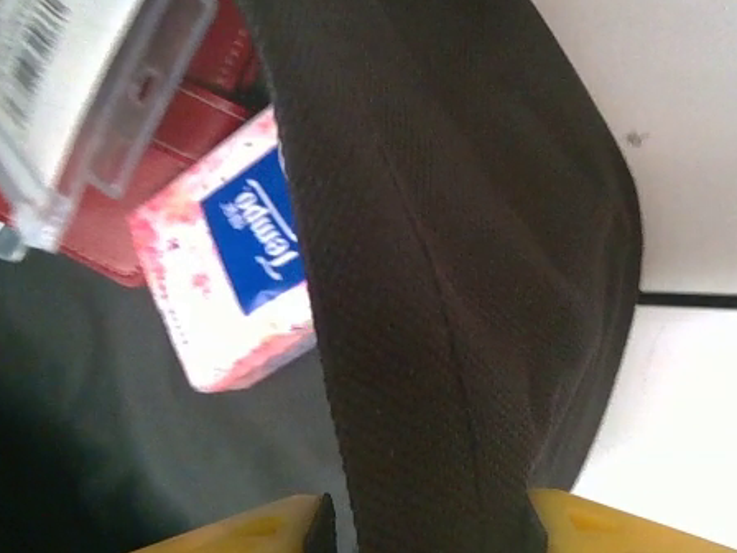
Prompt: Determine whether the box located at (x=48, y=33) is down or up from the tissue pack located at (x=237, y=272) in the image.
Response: up

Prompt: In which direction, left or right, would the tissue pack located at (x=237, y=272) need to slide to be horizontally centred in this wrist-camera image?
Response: right

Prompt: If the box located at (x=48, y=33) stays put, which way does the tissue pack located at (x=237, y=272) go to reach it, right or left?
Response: left

